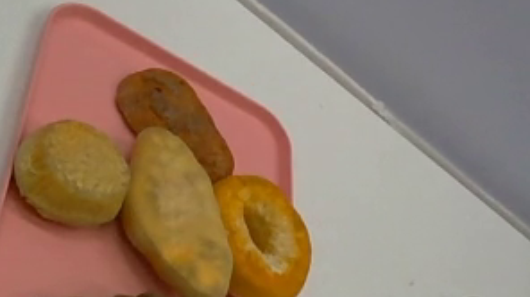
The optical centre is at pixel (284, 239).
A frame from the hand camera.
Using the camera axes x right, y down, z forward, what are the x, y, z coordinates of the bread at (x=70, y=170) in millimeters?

-119, -38, 391

